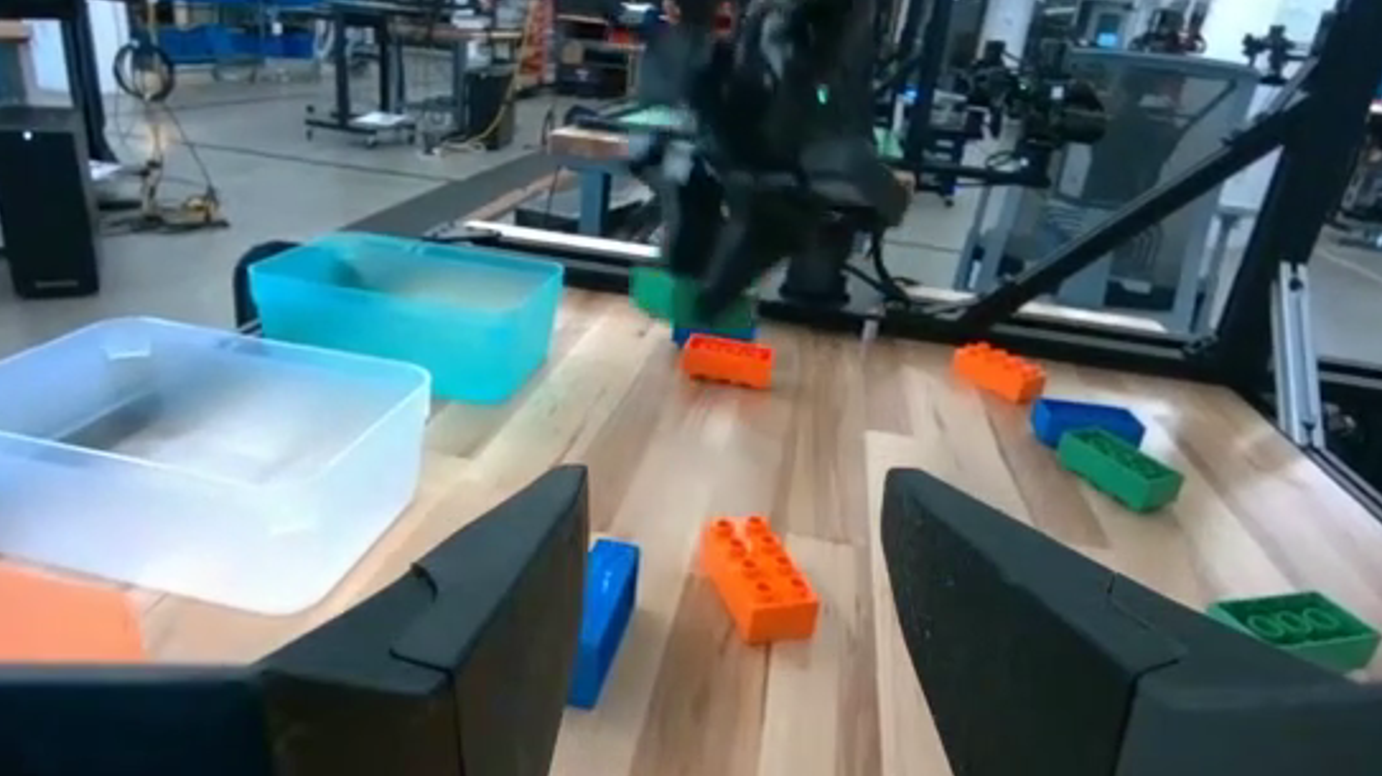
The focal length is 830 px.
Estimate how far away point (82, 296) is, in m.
2.763
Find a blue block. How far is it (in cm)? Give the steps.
Position in the image: (614, 558)
Endpoints: (593, 704), (617, 543)
Size in pixels = √((617 - 593)² + (704 - 543)²) = 163 px
Physical size ≈ 6.5 cm
Distance = focal length · physical size / size in pixels = 830 · 6.5 / 163 = 33.1 cm
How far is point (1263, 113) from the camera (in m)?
0.630
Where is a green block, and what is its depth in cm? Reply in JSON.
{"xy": [1299, 624], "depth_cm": 36.3}
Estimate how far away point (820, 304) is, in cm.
73.6
